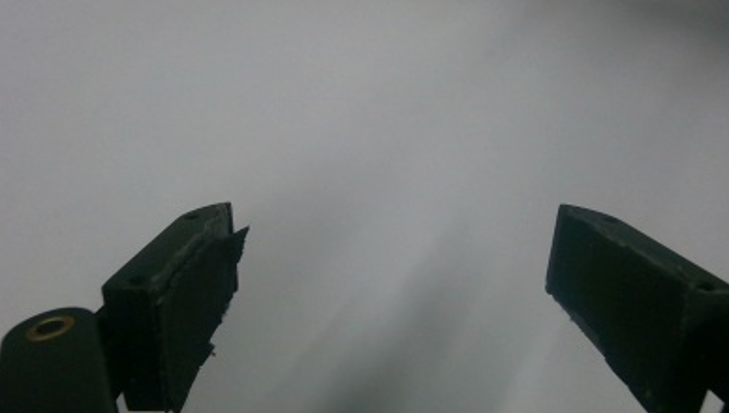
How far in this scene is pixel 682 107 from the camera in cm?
24.3

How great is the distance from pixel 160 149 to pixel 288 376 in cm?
11.5

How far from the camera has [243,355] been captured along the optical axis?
0.453 feet

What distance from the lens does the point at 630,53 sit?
270mm

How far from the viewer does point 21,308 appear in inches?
5.39

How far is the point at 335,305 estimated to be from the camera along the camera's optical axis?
0.152 meters

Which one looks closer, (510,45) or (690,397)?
(690,397)

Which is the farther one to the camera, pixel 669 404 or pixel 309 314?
pixel 309 314

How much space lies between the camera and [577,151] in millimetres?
213

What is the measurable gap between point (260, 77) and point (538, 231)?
15.8 centimetres

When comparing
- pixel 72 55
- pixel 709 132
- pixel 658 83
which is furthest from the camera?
pixel 658 83

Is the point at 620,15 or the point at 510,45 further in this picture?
the point at 620,15

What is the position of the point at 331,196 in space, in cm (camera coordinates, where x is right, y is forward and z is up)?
(-1.4, 17.9, 0.5)

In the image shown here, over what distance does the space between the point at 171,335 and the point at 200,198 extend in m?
0.113

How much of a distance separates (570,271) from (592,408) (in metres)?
0.085

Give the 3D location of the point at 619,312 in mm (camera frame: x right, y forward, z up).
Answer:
(48, 77, -20)

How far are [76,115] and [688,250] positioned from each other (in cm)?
28.9

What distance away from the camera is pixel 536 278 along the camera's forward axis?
0.169 m

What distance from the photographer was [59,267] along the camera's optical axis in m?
0.147

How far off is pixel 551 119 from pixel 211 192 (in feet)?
0.593

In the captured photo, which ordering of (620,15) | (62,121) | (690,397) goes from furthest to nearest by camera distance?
(620,15) > (62,121) > (690,397)

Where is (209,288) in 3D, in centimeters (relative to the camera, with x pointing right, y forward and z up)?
(-3.1, 8.0, -1.6)

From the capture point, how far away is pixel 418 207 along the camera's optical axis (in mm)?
181
